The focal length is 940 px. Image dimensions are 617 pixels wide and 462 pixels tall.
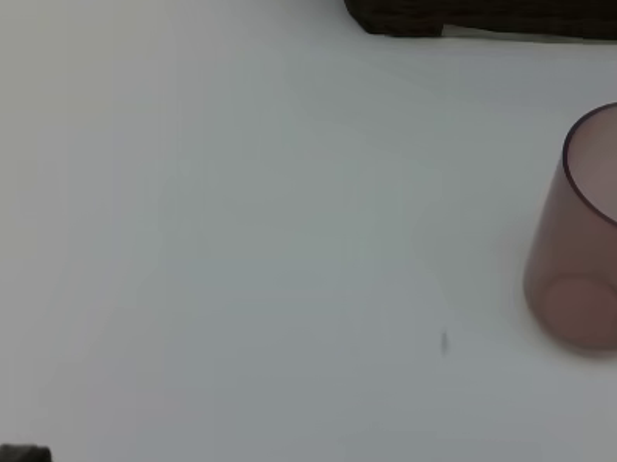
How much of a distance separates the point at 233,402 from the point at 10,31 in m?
0.278

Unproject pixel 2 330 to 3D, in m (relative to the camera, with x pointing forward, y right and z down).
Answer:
(0.435, -0.139, 0.045)

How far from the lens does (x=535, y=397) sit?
1.375 feet

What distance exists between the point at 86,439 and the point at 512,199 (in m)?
0.242

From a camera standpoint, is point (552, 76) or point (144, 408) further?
point (552, 76)

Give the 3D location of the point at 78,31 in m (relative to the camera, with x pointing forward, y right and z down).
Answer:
(0.560, -0.135, -0.117)

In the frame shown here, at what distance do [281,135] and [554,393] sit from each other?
199 mm

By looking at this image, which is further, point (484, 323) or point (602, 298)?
point (484, 323)

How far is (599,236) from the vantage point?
1.194ft

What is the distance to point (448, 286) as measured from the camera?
455 millimetres

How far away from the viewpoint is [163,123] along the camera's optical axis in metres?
0.517

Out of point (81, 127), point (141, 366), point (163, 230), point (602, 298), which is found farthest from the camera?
point (81, 127)

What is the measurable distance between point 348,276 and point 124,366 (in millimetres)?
113

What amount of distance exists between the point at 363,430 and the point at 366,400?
14 mm

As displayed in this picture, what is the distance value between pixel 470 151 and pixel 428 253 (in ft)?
0.245

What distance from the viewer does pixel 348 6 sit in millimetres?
562

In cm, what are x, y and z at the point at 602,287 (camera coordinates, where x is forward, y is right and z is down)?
(38.7, 12.1, 2.3)

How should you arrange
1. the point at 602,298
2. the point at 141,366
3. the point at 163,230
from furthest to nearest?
the point at 163,230, the point at 141,366, the point at 602,298

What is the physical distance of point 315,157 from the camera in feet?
1.654

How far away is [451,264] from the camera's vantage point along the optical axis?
1.519 ft

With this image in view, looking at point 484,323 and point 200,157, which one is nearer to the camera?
point 484,323

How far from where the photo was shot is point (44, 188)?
487 millimetres

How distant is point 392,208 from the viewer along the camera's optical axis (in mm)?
484
